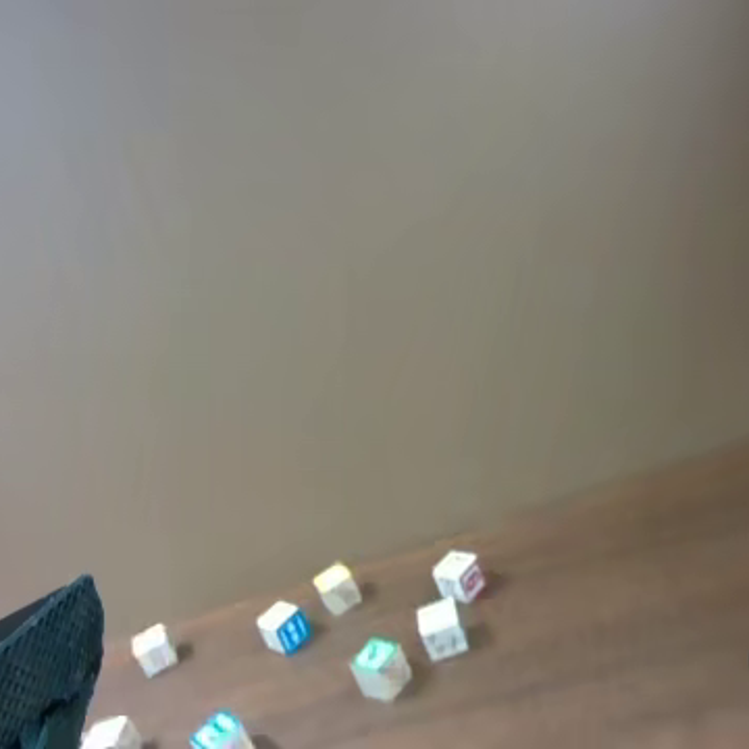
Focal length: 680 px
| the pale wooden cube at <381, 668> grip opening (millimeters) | 40 |
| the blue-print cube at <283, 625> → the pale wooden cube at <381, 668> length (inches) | 5.4 |
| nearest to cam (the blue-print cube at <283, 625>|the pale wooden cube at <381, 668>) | pale wooden cube |
